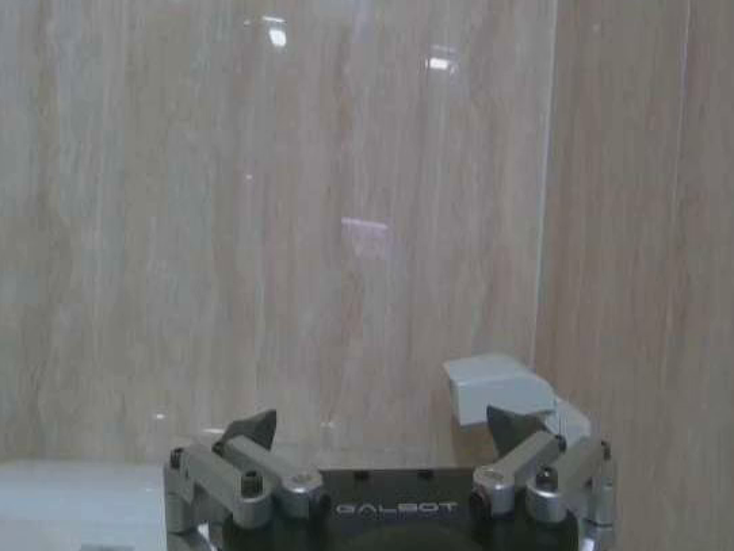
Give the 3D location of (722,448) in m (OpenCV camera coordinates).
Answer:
(0.253, 0.093, 0.310)

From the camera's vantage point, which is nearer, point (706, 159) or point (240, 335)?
point (706, 159)

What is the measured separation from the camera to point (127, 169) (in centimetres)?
57.2

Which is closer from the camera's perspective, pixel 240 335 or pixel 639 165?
pixel 639 165

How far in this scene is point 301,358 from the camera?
1.909 ft

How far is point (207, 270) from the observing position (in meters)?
0.576

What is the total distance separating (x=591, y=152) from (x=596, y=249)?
0.088 m

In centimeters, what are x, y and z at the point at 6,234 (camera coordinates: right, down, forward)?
(-46.0, -3.9, 56.2)

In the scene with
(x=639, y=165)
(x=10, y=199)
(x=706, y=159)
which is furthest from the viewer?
(x=10, y=199)

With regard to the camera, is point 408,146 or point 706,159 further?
point 408,146

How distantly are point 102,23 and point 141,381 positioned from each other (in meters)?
0.352

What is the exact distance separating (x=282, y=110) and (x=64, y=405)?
401mm

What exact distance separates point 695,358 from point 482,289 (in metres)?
0.280

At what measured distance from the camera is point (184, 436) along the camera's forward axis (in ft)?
1.866

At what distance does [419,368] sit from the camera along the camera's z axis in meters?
0.591

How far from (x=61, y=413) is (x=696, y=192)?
713mm

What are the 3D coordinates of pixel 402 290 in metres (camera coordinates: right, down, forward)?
(0.049, 0.015, 0.592)

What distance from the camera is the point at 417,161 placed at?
597mm

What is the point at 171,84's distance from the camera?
0.578 metres

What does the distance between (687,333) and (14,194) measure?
29.39 inches

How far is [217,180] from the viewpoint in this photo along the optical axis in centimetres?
57.8

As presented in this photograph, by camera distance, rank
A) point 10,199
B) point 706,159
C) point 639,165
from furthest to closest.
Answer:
point 10,199 → point 639,165 → point 706,159

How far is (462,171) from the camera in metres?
0.602
